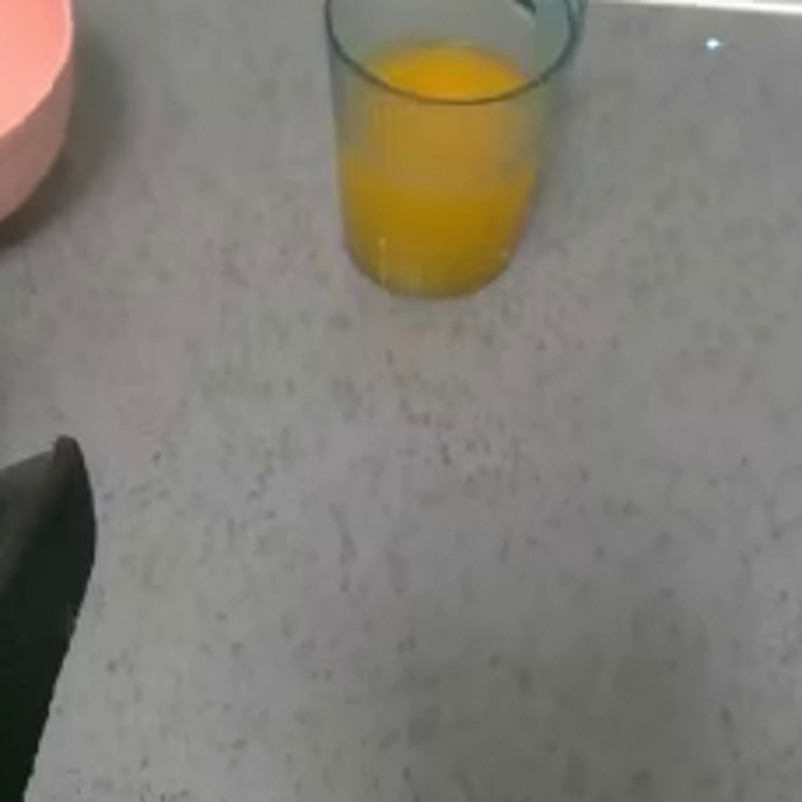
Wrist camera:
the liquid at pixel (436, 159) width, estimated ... 68 mm
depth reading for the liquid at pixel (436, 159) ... 383 mm
